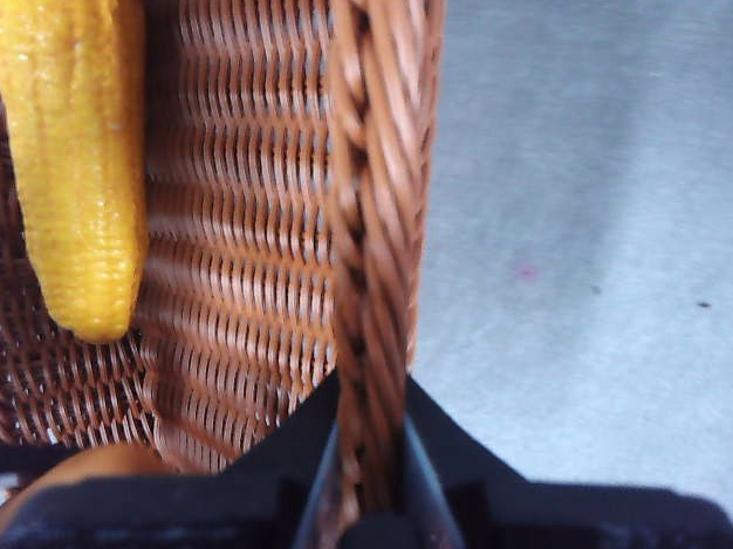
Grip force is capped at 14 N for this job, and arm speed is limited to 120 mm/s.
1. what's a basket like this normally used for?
holding or carrying things
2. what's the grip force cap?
14 N
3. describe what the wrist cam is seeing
A dark gripper has its jaws around the rim of a brown wicker basket holding a yellow corn cob and a partly visible orange-brown item, with a plain grey surface to the right.
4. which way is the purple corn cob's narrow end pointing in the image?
the cob is yellow, not purple; narrow end points down
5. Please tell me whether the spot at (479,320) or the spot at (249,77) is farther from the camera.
The spot at (479,320) is further away.
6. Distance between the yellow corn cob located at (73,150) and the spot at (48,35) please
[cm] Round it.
Straight line: 4 cm.
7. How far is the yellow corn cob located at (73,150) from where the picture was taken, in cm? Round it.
Somewhere near 19 cm.
